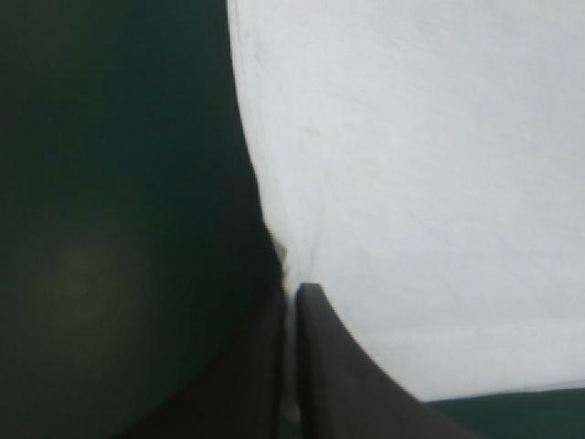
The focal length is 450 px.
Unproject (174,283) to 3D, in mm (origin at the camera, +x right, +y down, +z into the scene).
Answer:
(-48, 37, 190)

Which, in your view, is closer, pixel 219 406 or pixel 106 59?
pixel 219 406

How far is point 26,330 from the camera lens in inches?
7.52

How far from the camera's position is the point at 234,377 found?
2.94 inches

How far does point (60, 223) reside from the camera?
191 mm

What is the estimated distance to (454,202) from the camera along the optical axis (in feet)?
0.623

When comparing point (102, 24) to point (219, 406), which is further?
point (102, 24)

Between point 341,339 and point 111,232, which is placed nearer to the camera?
point 341,339

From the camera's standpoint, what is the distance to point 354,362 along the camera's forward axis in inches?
3.13

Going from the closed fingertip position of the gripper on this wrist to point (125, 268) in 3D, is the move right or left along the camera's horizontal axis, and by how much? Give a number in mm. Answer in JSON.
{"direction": "left", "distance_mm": 70}

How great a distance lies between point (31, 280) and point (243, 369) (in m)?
0.152

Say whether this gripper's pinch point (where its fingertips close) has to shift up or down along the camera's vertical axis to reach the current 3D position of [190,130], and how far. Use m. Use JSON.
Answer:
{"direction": "up", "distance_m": 0.060}

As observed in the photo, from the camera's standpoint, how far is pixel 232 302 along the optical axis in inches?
7.46

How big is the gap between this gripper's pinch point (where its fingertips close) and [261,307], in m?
0.022

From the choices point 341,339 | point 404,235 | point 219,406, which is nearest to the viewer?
point 219,406

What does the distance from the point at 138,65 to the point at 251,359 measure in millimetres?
150

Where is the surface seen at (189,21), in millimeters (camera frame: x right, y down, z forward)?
(-42, -74, 190)

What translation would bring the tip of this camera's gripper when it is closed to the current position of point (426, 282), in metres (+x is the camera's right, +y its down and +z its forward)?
(0.054, 0.003, 0.063)

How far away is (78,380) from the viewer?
0.191 m

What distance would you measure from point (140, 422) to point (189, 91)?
0.150 m

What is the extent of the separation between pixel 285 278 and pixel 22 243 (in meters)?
0.111

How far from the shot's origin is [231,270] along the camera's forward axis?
19.0cm

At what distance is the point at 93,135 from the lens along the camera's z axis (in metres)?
0.191

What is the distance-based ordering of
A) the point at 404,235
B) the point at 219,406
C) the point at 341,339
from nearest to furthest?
1. the point at 219,406
2. the point at 341,339
3. the point at 404,235

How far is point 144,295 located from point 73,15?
0.399 ft

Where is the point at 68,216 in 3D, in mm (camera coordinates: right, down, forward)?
(-92, 8, 191)
